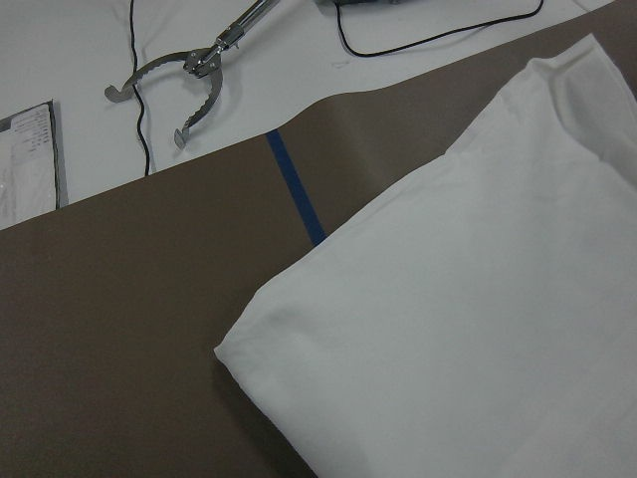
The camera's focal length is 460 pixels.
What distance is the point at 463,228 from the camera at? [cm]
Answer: 29.3
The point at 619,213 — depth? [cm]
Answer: 28.2
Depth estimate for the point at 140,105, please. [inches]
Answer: 21.9
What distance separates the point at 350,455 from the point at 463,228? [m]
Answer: 0.151
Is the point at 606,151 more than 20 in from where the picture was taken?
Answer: nope
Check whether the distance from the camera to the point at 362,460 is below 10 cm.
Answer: nope
